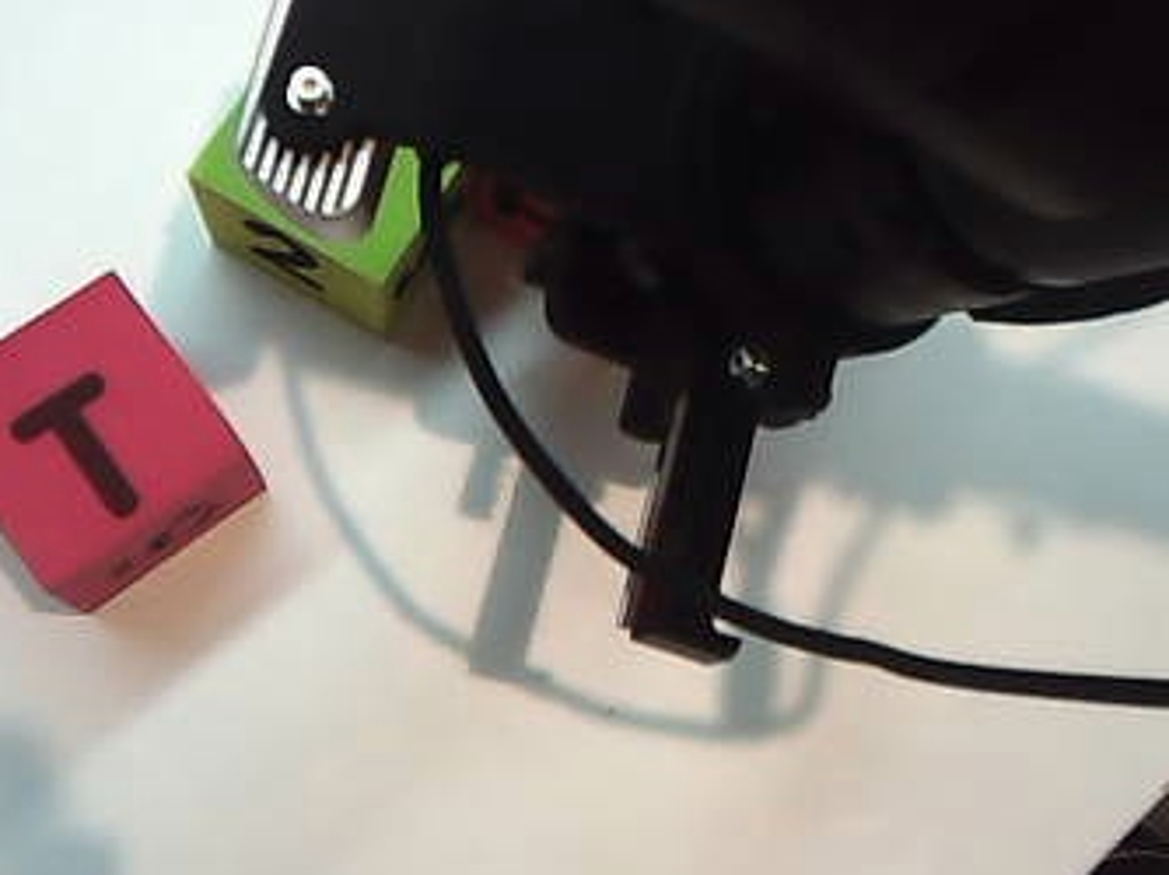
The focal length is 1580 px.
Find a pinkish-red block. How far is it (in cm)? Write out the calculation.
Pixel: (103, 456)
Edge pixels: (15, 334), (168, 556)
Apparent size = sqrt((168 - 15)^2 + (556 - 334)^2) = 270 px
Physical size: about 5.9 cm
Distance from the camera = focal length * physical size / apparent size = 1580 * 5.9 / 270 = 34.5 cm
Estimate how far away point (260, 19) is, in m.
0.42
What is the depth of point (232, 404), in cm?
39.2
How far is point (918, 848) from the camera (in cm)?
38.4
